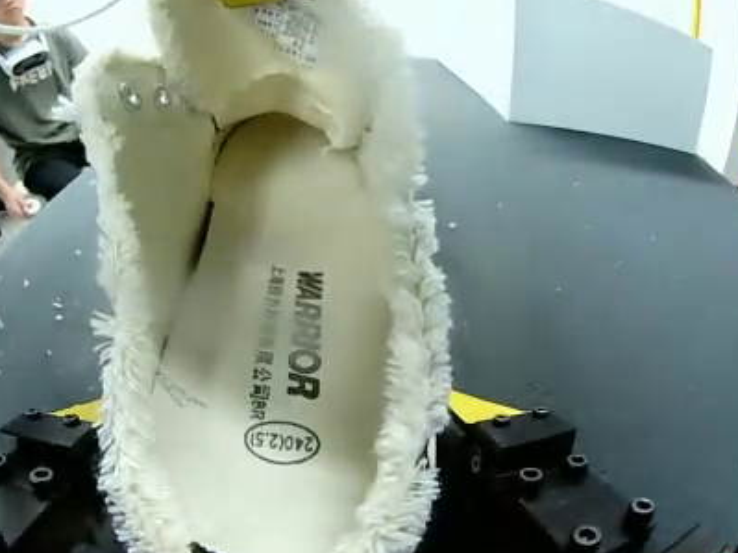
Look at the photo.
Prompt: Camera-to-insole at column 269, row 352 range? Roughly is fine.
Response: 98 millimeters

Prompt: How far is the spot at column 209, row 328 from where the picture was taken? Roughly is fine.
Response: 99 millimeters

Prompt: How far away does the spot at column 269, row 442 sit from the point where this was shot? Roughly is fine.
Response: 81 millimeters

Prompt: distance from the insole at column 269, row 352 to the spot at column 319, row 8? Roughly is fine.
Response: 100 millimeters

Prompt: What depth would a depth sensor at the camera report for the spot at column 37, row 232? Roughly is fine.
Response: 190 millimeters

Prompt: What's the spatial distance between the spot at column 60, row 0 and the spot at column 450, row 130? Roughly is fine.
Response: 1386 millimeters

